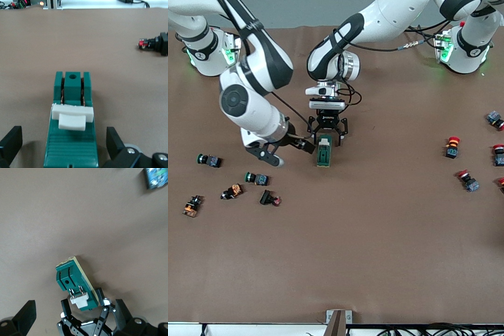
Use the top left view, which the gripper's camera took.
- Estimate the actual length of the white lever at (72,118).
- 3.7 cm
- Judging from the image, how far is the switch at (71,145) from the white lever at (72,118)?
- 2.3 cm
